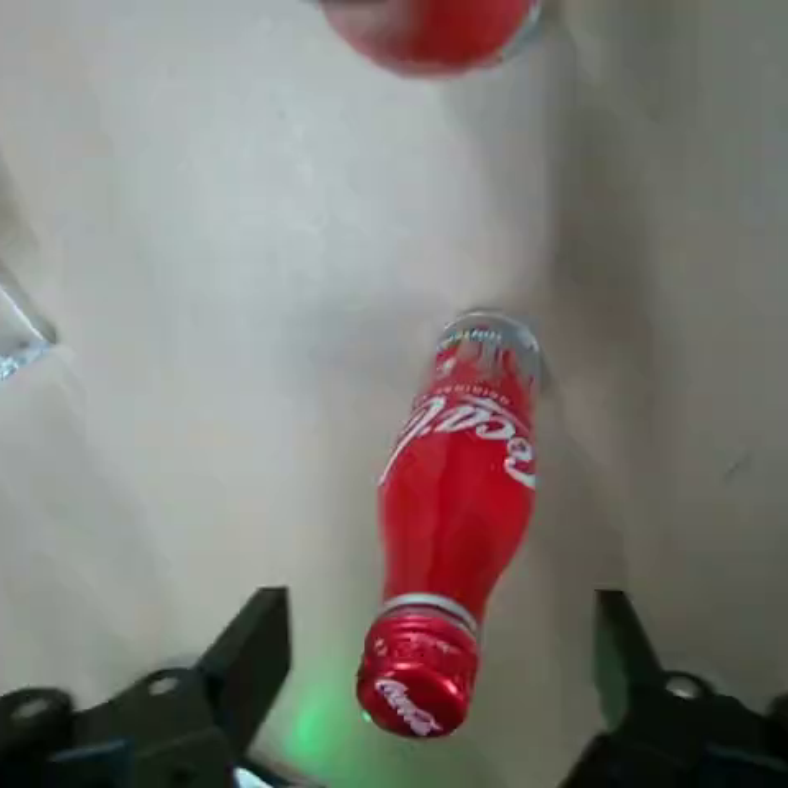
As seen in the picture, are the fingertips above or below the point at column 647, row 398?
Below.
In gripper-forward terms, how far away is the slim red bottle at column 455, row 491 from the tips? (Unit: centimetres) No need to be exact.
About 4 cm.
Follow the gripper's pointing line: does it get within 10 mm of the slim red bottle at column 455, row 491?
Nope.
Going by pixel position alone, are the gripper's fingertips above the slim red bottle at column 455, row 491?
Nope.
